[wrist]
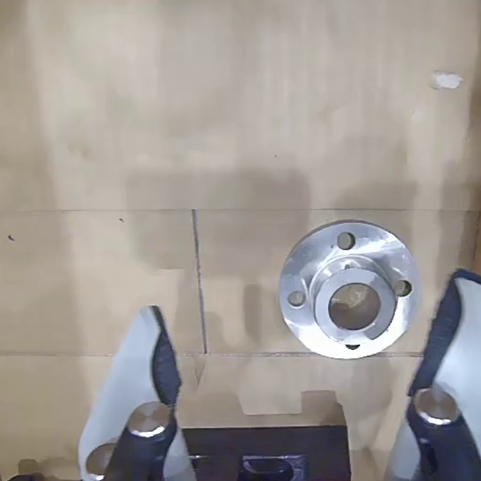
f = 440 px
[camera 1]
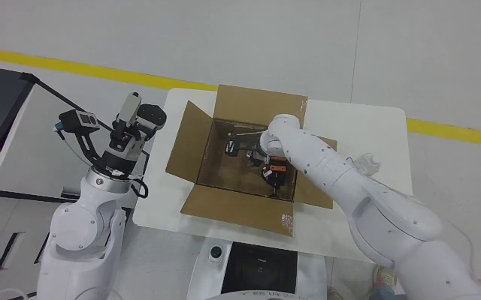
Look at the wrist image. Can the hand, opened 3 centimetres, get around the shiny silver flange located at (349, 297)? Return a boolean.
False
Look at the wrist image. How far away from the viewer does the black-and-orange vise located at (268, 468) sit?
Along the camera's viewing axis, the black-and-orange vise located at (268, 468) is 19.1 centimetres out.
